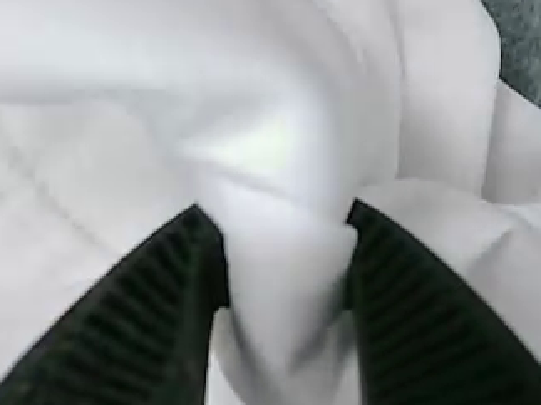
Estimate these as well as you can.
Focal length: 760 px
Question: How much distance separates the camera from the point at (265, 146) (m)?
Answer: Depth: 0.124 m.

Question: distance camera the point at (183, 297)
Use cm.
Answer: Depth: 10.8 cm.

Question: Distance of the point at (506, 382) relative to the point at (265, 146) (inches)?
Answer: It's about 2.1 in.

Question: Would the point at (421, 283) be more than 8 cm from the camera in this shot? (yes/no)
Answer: yes

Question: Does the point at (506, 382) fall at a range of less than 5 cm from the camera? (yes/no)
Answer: no

